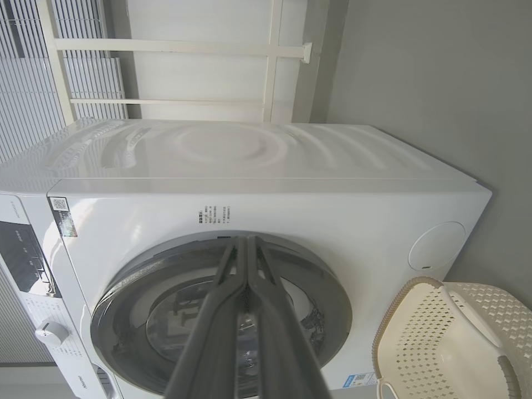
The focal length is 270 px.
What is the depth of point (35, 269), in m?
0.437
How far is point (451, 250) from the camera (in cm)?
47.2
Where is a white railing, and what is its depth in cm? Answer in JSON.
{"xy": [59, 45], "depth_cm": 91.5}
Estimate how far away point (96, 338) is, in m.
0.455
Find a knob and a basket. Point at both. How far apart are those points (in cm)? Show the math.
Knob: pixel (51, 331), depth ≈ 50.2 cm
Basket: pixel (465, 347), depth ≈ 49.2 cm
Gap in the image plane ≈ 77.7 cm
Depth gap = 50.2 - 49.2 = 1.0 cm
Total distance = √(gap in the image plane² + depth gap²) = √(77.7² + 1.0²) = 77.7 cm
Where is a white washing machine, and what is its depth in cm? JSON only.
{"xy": [113, 211], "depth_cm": 38.0}
